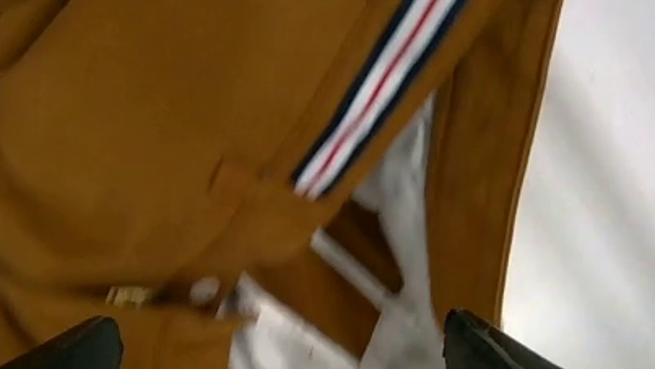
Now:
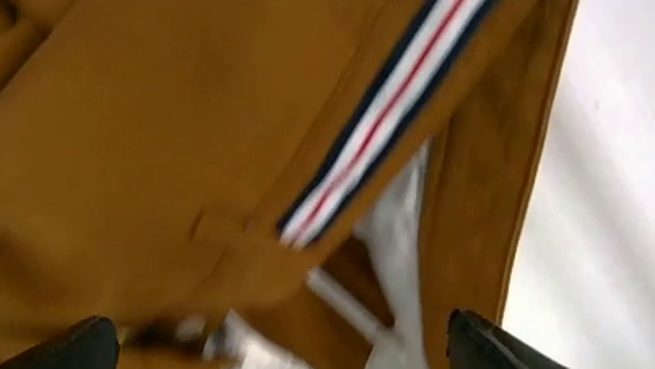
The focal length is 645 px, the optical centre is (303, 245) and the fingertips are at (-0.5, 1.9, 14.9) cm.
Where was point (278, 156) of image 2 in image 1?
[293, 107]
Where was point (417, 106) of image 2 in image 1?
[423, 57]
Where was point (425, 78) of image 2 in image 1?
[430, 31]
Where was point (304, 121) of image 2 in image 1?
[317, 72]
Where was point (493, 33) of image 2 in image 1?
out of view
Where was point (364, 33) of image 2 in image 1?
out of view
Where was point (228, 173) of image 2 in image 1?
[245, 123]
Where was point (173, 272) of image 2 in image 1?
[189, 228]
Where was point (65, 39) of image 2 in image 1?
[87, 0]
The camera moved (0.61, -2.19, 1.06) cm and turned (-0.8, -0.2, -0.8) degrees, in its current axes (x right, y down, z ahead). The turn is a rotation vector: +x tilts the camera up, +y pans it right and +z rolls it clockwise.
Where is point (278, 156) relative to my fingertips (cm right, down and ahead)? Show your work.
Same point in image 1: (293, 107)
Lens distortion: small
With the camera's turn undone = (293, 107) rotated by (0.8, 0.2, 0.8) degrees = (297, 97)
Disparity in y = 97 - 156 = -59 px
Pixels from centre = 97 - 245 = -148 px
Depth = (focal length × move down - pixels from centre × move ahead) / disparity = (645 × (-2.19) - (-148) × 1.06) / (-59) = (-1412.55 - (-156.88)) / (-59) = -1255.67 / (-59) = 21.3 cm
Right of the camera = (x - centre x) × depth / focal length = (278 - 303) × 21.3 / 645 = -0.8 cm
Down from the camera = (y - centre y) × depth / focal length = (156 - 245) × 21.3 / 645 = -2.9 cm
From the fingertips = (right, down, depth) - fingertips = (-0.8, -2.9, 21.3) - (-0.5, 1.9, 14.9) = (-0.3, -4.8, 6.4) cm
Would the fingertips close on that exact spot? no
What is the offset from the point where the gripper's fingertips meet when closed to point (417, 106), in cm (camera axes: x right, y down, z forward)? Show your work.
Same point in image 1: (423, 57)
Lens distortion: small
With the camera's turn undone = (423, 57) rotated by (0.8, 0.2, 0.8) degrees = (429, 49)
Disparity in y = 49 - 106 = -57 px
Pixels from centre = 49 - 245 = -196 px
Depth = (focal length × move down - pixels from centre × move ahead) / disparity = (645 × (-2.19) - (-196) × 1.06) / (-57) = (-1412.55 - (-207.76)) / (-57) = -1204.79 / (-57) = 21.1 cm
Right of the camera = (x - centre x) × depth / focal length = (417 - 303) × 21.1 / 645 = 3.7 cm
Down from the camera = (y - centre y) × depth / focal length = (106 - 245) × 21.1 / 645 = -4.5 cm
From the fingertips = (right, down, depth) - fingertips = (3.7, -4.5, 21.1) - (-0.5, 1.9, 14.9) = (4.2, -6.4, 6.2) cm
Would the fingertips close on that exact spot? no
